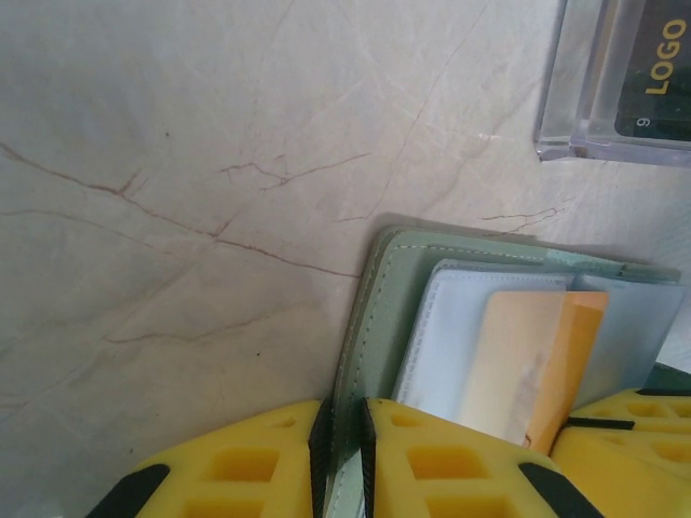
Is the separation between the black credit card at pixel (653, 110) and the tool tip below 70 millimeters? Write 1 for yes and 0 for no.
0
